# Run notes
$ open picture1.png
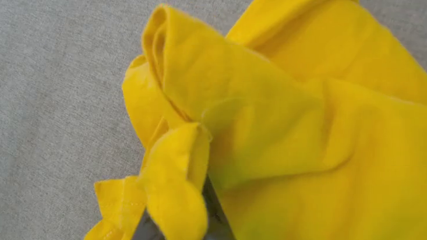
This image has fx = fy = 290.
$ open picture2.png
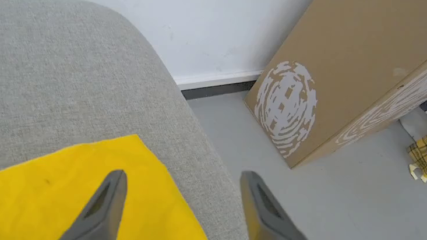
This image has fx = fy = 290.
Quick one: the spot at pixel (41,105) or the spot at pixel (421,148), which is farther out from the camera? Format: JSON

{"estimate": "spot at pixel (421,148)"}

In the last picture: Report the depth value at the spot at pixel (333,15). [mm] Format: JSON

{"estimate_mm": 601}

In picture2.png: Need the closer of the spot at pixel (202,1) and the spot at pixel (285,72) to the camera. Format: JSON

{"estimate": "spot at pixel (202,1)"}

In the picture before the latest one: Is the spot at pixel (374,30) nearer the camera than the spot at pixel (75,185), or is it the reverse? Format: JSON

{"estimate": "spot at pixel (374,30)"}

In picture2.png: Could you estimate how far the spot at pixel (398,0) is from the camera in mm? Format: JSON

{"estimate_mm": 508}

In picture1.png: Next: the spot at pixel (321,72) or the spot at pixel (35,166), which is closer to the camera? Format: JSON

{"estimate": "spot at pixel (321,72)"}

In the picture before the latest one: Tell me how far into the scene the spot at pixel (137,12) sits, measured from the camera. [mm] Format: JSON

{"estimate_mm": 175}

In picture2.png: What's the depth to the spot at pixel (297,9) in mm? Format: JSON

{"estimate_mm": 711}

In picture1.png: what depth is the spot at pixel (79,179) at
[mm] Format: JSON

{"estimate_mm": 158}

